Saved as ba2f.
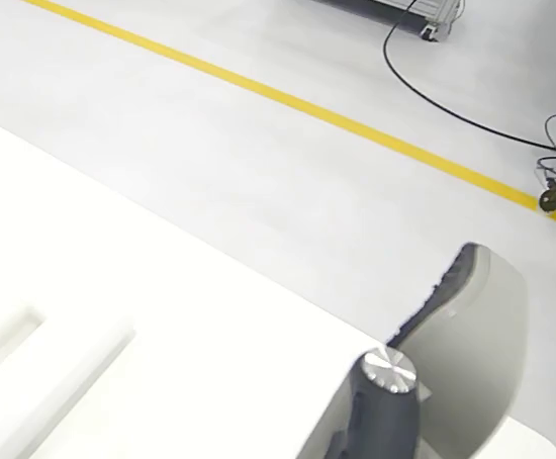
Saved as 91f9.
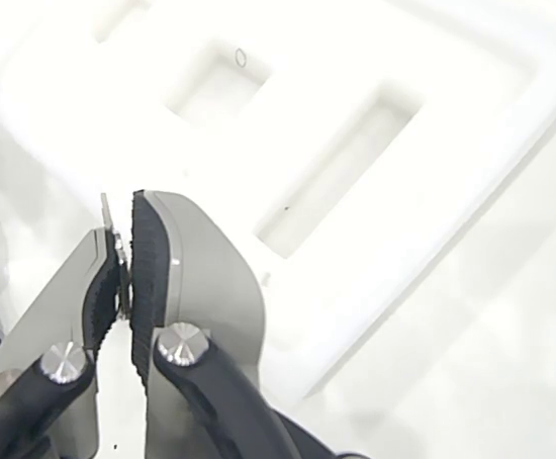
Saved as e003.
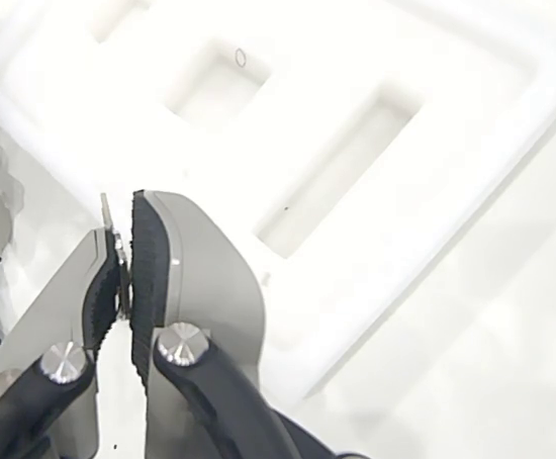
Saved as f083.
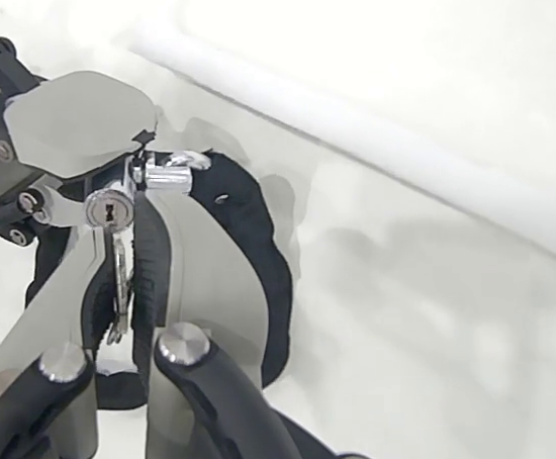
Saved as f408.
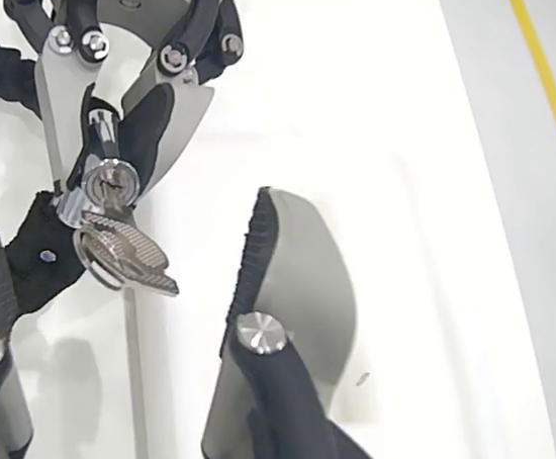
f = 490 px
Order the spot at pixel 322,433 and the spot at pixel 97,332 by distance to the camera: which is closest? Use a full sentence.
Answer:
Of the spot at pixel 322,433 and the spot at pixel 97,332, the camera is closer to the spot at pixel 322,433.
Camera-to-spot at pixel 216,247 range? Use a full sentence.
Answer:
As far as I can tell, the spot at pixel 216,247 is 0.26 meters from the camera.
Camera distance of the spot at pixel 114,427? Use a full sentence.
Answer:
Measured from the camera, the spot at pixel 114,427 is 0.24 meters away.
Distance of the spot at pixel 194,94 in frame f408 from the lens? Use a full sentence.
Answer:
Measured from the camera, the spot at pixel 194,94 in frame f408 is 0.17 meters away.
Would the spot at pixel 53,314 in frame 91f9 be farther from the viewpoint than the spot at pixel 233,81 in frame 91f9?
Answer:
No.
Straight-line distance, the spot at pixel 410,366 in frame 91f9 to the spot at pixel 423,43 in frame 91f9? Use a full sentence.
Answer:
In the real scene, the spot at pixel 410,366 in frame 91f9 and the spot at pixel 423,43 in frame 91f9 are separated by 0.16 meters, point to point.
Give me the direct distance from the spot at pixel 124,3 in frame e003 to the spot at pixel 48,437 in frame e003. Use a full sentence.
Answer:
The segment joining the spot at pixel 124,3 in frame e003 and the spot at pixel 48,437 in frame e003 has a length of 0.31 meters.
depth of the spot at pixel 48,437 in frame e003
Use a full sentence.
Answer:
From the lens, the spot at pixel 48,437 in frame e003 is about 0.07 meters away.
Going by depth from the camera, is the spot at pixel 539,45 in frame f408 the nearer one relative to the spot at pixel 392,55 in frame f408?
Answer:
No.
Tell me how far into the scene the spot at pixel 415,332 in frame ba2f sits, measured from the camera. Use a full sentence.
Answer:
The spot at pixel 415,332 in frame ba2f is at a depth of 0.10 meters.
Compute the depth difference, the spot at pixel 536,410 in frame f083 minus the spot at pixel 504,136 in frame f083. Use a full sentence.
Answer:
The offset in depth of the spot at pixel 536,410 in frame f083 relative to the spot at pixel 504,136 in frame f083 is 0.04 meters.
